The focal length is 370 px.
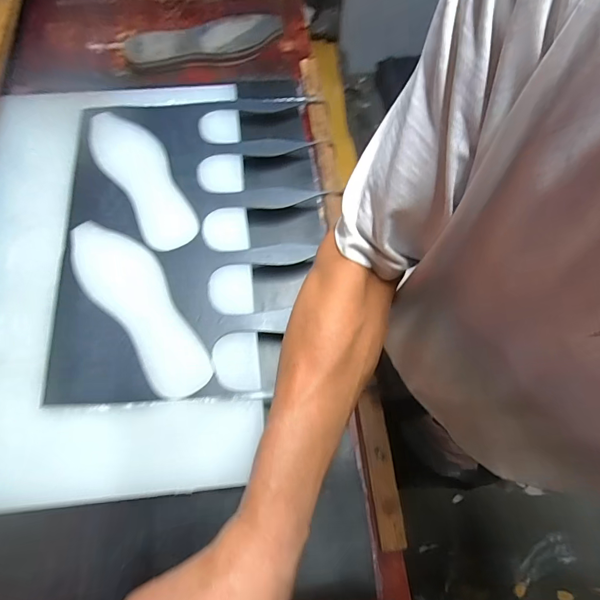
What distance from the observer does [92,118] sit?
67.8cm

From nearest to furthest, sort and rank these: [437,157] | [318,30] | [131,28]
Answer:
[437,157] → [131,28] → [318,30]

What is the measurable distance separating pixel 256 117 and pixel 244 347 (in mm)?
450

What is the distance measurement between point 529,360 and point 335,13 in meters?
2.263

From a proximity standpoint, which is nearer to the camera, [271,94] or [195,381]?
[195,381]

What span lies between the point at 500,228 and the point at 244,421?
1.174 feet

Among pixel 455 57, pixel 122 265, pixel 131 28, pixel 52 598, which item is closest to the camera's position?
pixel 455 57

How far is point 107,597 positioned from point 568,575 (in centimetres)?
142.0

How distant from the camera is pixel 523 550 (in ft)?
3.955

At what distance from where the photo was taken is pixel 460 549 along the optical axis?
121.0 centimetres

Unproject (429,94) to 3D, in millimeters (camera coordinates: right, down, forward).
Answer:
(73, -116, 229)

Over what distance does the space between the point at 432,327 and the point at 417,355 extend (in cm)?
5.8

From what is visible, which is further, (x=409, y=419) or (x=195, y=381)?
(x=409, y=419)

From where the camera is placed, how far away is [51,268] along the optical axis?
0.554 meters

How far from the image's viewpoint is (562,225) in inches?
8.35

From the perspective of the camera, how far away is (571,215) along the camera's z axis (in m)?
0.206

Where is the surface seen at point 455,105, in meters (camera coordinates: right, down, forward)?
(0.082, -0.102, 0.214)

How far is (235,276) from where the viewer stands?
0.557 m

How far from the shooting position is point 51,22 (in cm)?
83.7

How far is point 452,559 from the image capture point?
1.192m

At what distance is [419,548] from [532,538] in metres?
0.369

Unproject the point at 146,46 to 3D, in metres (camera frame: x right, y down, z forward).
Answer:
(-0.316, -0.512, 0.784)

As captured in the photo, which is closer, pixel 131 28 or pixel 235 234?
pixel 235 234
